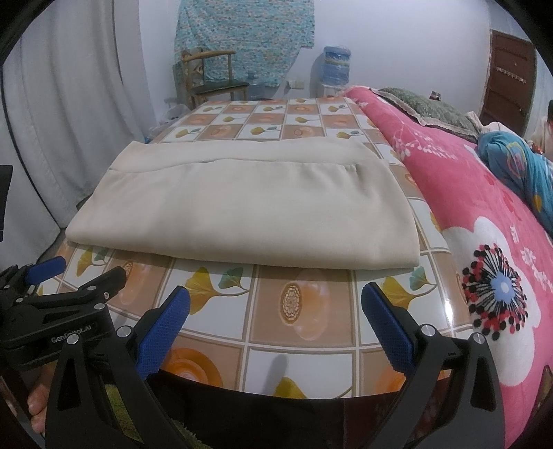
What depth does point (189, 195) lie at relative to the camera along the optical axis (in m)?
0.226

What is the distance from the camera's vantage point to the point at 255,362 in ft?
0.507

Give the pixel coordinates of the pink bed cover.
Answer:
[484, 214]

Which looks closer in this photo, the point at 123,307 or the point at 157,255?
the point at 123,307

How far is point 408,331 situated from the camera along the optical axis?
65 millimetres

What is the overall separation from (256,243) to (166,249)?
99mm

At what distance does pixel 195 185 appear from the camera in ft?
0.778

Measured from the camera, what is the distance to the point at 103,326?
0.078 metres

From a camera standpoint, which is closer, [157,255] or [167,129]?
[157,255]

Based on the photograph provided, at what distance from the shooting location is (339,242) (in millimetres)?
198

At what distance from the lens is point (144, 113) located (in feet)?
4.550

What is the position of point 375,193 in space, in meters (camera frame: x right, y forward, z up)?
(0.130, 0.249, 0.044)

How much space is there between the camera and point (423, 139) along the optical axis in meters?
0.391

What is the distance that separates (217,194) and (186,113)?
184.3 cm

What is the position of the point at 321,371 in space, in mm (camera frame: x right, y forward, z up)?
(39, 145, -120)

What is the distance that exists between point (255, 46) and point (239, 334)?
2232mm

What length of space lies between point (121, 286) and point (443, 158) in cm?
55.6

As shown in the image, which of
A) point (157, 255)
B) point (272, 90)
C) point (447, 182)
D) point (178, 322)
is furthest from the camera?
point (272, 90)
